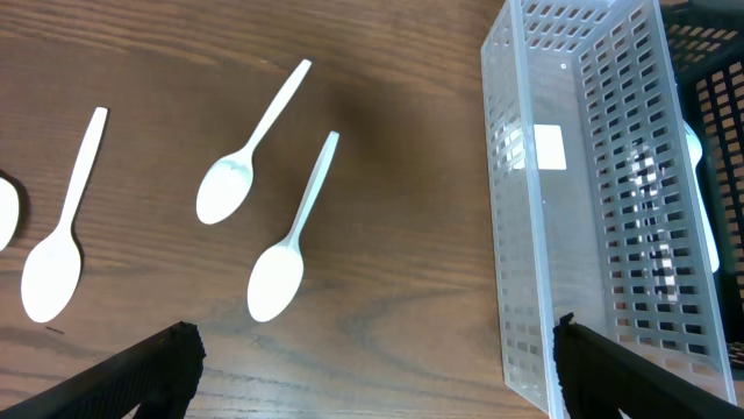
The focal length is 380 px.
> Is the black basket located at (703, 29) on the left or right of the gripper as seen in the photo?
Right.
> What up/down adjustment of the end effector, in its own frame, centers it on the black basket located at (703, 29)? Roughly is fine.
3 in up.
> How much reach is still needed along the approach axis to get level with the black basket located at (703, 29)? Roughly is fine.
About 12 in.
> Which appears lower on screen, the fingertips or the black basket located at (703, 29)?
The fingertips.
